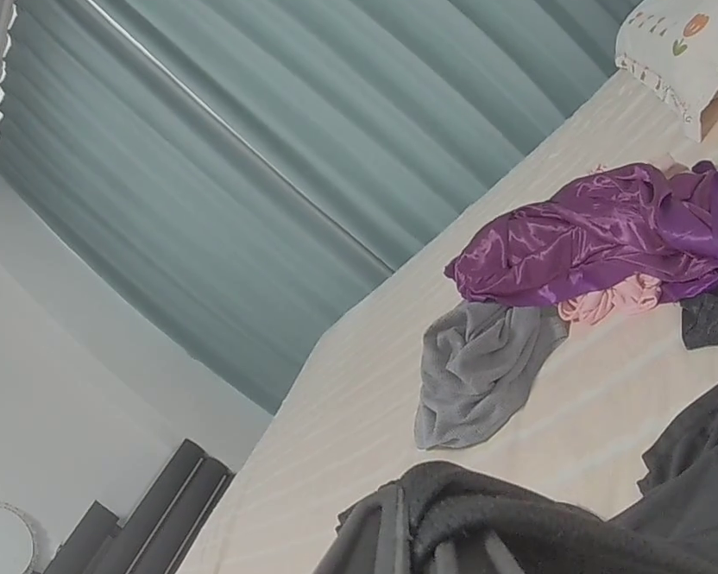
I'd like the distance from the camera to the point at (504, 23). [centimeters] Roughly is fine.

The point at (504, 23) sits about 129 centimeters away.

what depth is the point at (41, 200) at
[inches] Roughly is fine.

105 inches from the camera.

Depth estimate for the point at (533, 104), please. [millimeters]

Roughly 1398 millimeters.

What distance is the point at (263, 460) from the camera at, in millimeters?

Its depth is about 1255 millimeters.

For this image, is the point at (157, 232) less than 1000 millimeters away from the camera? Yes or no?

no

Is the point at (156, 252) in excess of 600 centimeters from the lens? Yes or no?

no

